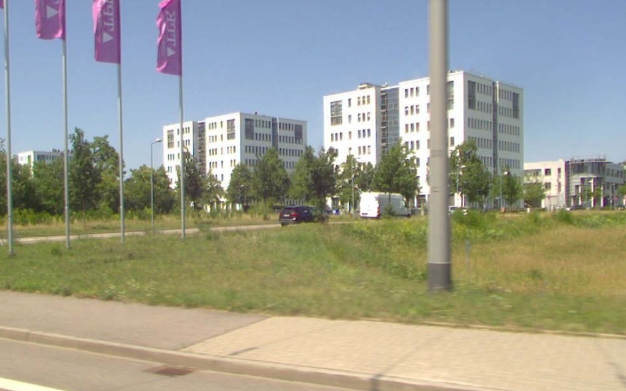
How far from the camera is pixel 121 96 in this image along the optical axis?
91.0 feet

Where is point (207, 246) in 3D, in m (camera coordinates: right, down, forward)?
(-4.07, 1.89, 23.72)

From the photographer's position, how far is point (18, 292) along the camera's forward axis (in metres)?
11.3

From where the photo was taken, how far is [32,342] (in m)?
7.78

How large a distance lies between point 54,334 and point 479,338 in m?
5.28

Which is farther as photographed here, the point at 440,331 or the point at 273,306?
the point at 273,306

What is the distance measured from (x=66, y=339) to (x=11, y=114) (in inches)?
586

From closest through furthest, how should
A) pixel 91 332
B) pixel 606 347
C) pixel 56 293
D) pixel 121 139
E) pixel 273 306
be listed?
pixel 606 347
pixel 91 332
pixel 273 306
pixel 56 293
pixel 121 139

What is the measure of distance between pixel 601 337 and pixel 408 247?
109 feet

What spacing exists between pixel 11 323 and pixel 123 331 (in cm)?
181

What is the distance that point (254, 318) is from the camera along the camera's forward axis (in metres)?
8.94

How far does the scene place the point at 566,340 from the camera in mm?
7249

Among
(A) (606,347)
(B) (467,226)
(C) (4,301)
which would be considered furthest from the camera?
(B) (467,226)

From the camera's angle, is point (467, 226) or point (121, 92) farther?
point (467, 226)

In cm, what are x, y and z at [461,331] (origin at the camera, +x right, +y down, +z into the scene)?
(182, 162, 792)

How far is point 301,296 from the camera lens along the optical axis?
33.7 feet

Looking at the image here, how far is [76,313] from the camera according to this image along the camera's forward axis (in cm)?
940

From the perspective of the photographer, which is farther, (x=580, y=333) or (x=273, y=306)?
(x=273, y=306)

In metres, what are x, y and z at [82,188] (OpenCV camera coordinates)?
(-16.83, -0.51, 44.24)

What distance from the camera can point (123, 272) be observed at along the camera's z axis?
15.5 m

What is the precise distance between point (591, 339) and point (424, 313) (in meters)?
2.06

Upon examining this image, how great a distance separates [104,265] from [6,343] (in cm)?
1038

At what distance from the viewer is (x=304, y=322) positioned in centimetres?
857
